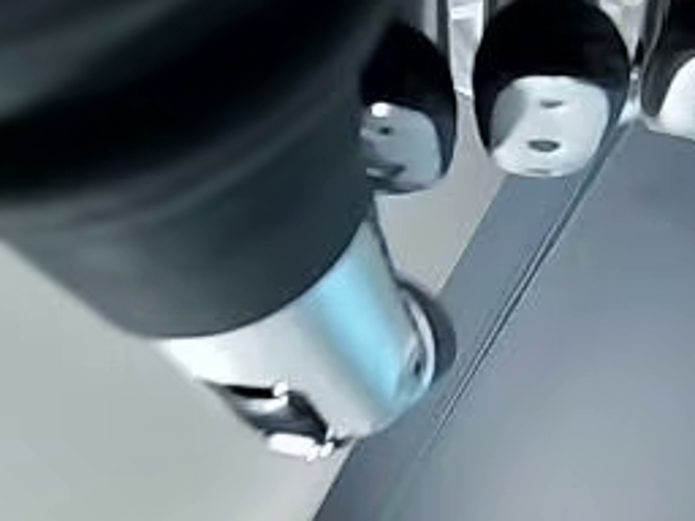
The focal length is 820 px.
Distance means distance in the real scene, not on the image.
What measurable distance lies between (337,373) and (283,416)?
1.1 centimetres

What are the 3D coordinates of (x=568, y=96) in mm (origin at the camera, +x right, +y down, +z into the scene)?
(32, -24, 116)

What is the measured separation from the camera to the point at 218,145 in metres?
0.064

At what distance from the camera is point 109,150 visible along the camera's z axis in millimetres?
63

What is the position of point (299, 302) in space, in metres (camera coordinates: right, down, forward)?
(-0.005, 0.004, 0.089)

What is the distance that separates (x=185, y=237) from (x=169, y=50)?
0.065 feet

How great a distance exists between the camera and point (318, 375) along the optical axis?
10.1 centimetres

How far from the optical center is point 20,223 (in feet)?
0.224

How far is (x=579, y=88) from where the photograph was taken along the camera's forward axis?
114 mm

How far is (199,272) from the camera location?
79 millimetres

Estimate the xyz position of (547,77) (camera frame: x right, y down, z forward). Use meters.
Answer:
(0.029, -0.026, 0.115)

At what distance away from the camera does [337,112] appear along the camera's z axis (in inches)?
2.89

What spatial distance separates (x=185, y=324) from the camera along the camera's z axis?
0.087 metres

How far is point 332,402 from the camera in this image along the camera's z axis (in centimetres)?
10.8

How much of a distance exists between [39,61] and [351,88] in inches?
1.04
